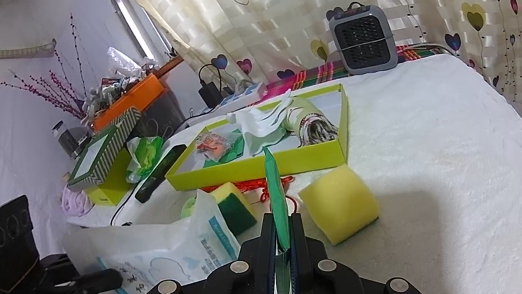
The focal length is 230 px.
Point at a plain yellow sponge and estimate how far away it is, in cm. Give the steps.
Pixel: (338, 201)
Edge pixels: (313, 220), (366, 186)
Apparent size = sqrt((366 - 313)**2 + (220 - 186)**2) = 63 px
Actual size ~ 5.1 cm
Distance = focal length * actual size / apparent size = 230 * 5.1 / 63 = 18.6 cm
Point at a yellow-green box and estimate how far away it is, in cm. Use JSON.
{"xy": [327, 154], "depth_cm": 23.6}
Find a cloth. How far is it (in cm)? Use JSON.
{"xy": [254, 11], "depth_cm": 49.2}
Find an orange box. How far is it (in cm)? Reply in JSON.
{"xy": [144, 93], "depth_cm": 61.5}
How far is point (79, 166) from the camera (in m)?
0.52
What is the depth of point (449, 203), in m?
0.15
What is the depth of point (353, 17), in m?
0.36
